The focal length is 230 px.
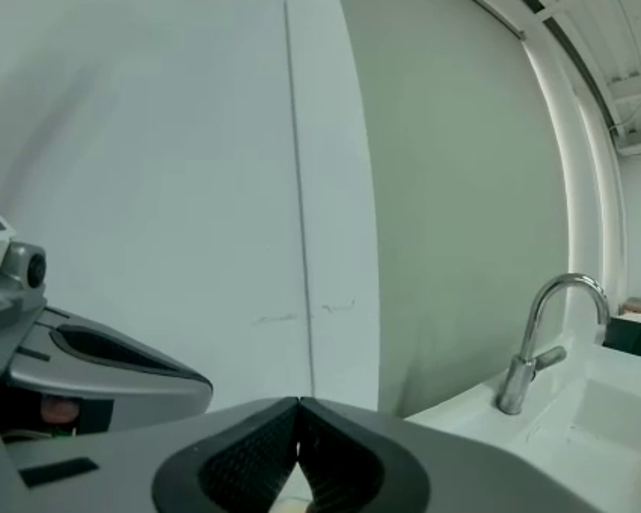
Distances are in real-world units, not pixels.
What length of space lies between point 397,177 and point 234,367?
515 mm

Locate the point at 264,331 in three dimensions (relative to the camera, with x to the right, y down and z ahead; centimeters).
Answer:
(-6.1, 8.1, 23.3)

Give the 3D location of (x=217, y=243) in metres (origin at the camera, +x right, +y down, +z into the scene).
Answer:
(-0.105, -0.015, 0.223)

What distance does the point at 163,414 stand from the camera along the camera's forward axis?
7.6 cm

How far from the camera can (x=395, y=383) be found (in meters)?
0.528

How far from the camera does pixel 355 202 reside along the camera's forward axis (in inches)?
10.48

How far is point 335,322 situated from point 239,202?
0.169 m

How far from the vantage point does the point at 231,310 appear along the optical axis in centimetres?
22.4

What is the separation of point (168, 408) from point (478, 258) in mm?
776

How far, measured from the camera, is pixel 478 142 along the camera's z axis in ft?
2.098

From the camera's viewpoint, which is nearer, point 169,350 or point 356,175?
point 169,350

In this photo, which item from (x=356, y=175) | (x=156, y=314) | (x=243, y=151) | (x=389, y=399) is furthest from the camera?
(x=389, y=399)

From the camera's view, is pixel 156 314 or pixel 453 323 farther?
pixel 453 323

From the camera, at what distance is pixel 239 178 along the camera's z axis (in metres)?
0.231

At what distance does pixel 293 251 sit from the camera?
0.246 metres

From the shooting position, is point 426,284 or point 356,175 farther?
point 426,284

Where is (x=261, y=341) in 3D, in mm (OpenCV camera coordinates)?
(-64, 93, 232)

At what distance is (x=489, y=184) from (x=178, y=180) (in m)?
0.829

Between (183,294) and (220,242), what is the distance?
0.068m

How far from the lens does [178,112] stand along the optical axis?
0.212m

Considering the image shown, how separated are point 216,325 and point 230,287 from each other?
43 mm

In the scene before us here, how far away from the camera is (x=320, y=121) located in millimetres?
257

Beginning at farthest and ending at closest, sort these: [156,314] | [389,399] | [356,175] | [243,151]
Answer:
[389,399]
[356,175]
[243,151]
[156,314]
